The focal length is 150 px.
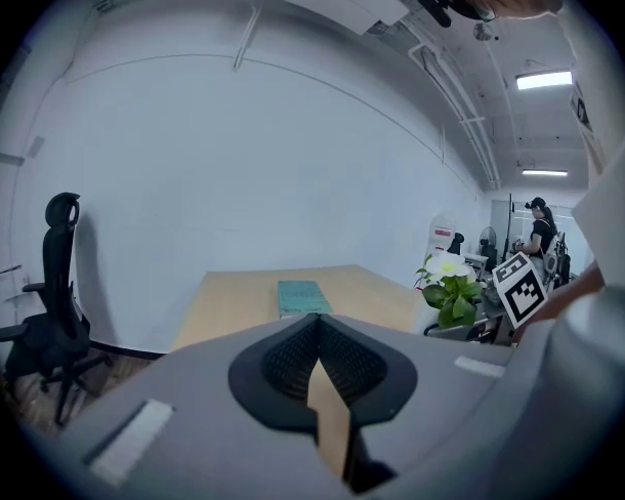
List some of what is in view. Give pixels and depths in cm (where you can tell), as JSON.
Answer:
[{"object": "person", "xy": [541, 234]}, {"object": "plant", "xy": [453, 288], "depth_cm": 18.3}, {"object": "book", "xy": [298, 296], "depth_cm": 54.1}]

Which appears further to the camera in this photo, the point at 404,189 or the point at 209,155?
the point at 404,189

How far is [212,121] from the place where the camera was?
0.607 metres

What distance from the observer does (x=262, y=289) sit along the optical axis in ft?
2.094

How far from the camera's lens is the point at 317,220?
38.67 inches

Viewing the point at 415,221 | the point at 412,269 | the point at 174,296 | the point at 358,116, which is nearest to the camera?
the point at 174,296

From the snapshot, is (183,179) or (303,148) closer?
(183,179)

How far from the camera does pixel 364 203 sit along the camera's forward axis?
1111 millimetres

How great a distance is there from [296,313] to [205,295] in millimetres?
370

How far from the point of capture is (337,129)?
35.50 inches

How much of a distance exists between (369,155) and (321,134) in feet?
1.400

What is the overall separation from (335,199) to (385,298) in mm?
691

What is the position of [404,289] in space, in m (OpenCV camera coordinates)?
(0.477, 0.209, 0.733)

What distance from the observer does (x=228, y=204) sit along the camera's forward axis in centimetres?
76.0

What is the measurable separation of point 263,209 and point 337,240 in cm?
53.4

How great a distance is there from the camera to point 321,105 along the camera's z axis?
814mm

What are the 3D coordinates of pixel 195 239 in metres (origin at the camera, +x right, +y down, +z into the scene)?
(-0.633, -0.054, 0.723)

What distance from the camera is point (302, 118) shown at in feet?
2.613
